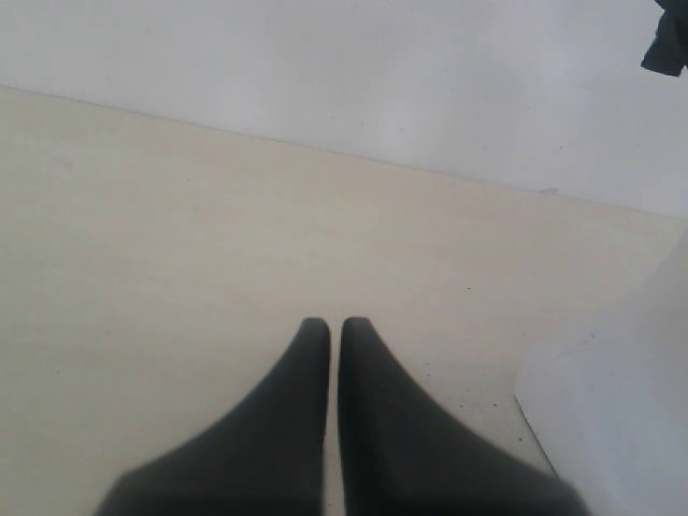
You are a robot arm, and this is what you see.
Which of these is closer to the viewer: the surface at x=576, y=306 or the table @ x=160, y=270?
The table @ x=160, y=270
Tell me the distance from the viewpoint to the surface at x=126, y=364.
342 millimeters
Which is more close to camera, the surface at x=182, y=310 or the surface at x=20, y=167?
The surface at x=182, y=310
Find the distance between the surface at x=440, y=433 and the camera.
77 millimeters
